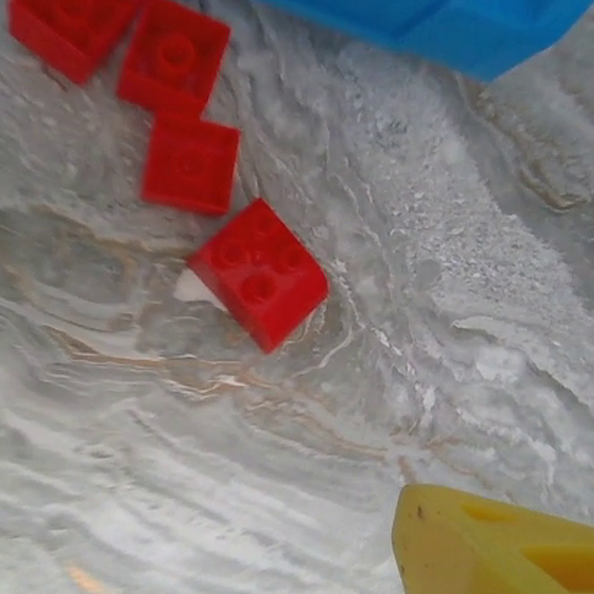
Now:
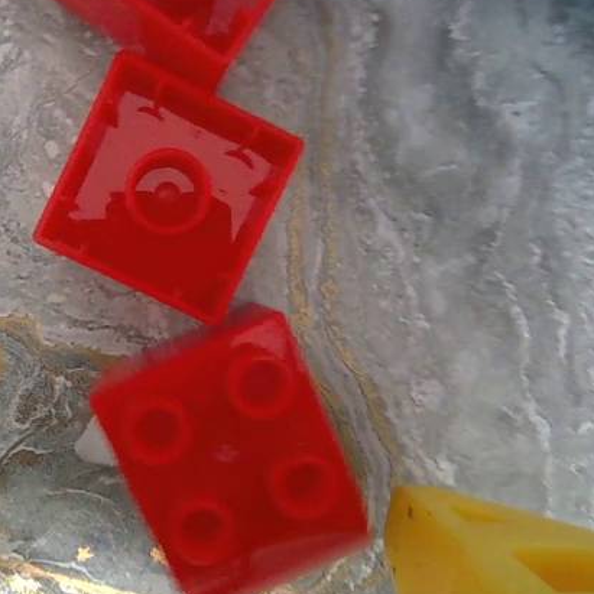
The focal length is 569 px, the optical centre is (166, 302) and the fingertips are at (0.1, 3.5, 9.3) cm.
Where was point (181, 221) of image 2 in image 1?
[199, 173]
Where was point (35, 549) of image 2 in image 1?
[168, 352]
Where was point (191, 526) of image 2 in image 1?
[254, 288]
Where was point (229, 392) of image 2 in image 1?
[254, 230]
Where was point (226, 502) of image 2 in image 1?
[266, 272]
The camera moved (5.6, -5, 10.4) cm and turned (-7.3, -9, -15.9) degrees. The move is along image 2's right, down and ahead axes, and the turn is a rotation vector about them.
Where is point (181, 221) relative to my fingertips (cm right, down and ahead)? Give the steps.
Same point in image 1: (199, 173)
Lens distortion: small
Without the rotation = (199, 173) rotated by (7.3, 9, 15.9) degrees = (339, 118)
Disparity in x = 339 - 181 = 158 px
Pixels from centre = 339 - 166 = 173 px
Depth = (focal length * move right - pixels from centre * move ahead) / disparity = (569 * 5.6 - 173 * 10.4) / 158 = (3186.4 - 1799.2) / 158 = 1387.2 / 158 = 8.8 cm
Right of the camera = (x - centre x) * depth / focal length = (181 - 166) * 8.8 / 569 = 0.2 cm
Down from the camera = (y - centre y) * depth / focal length = (221 - 302) * 8.8 / 569 = -1.3 cm
From the fingertips = (right, down, depth) - fingertips = (0.2, -1.3, 8.8) - (0.1, 3.5, 9.3) = (0.1, -4.8, -0.5) cm
Would closing now pinch that exact spot? no
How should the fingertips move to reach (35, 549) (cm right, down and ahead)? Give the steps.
Same point in image 1: (168, 352)
Lens distortion: small
Without the rotation = (168, 352) rotated by (7.3, 9, 15.9) degrees = (253, 291)
Disparity in y = 291 - 549 = -258 px
Pixels from centre = 291 - 302 = -11 px
Depth = (focal length * move down - pixels from centre * move ahead) / disparity = (569 * (-5) - (-11) * 10.4) / (-258) = (-2845 - (-114.4)) / (-258) = -2730.6 / (-258) = 10.6 cm
Right of the camera = (x - centre x) * depth / focal length = (35 - 166) * 10.6 / 569 = -2.4 cm
Down from the camera = (y - centre y) * depth / focal length = (549 - 302) * 10.6 / 569 = 4.6 cm
From the fingertips = (right, down, depth) - fingertips = (-2.4, 4.6, 10.6) - (0.1, 3.5, 9.3) = (-2.5, 1.1, 1.3) cm
Would closing now pinch that exact spot? maybe
